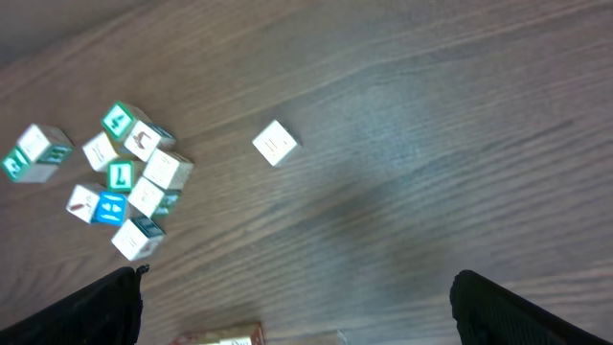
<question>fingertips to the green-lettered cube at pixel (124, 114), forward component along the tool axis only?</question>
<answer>23.1 cm or so.</answer>
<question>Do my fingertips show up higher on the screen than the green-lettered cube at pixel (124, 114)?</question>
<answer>No.</answer>
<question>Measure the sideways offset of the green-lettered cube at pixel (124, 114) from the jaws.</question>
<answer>Best guess: 18.0 cm left.</answer>
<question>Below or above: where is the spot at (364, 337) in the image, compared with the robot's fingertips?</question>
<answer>The spot at (364, 337) appears below the robot's fingertips in the image.</answer>
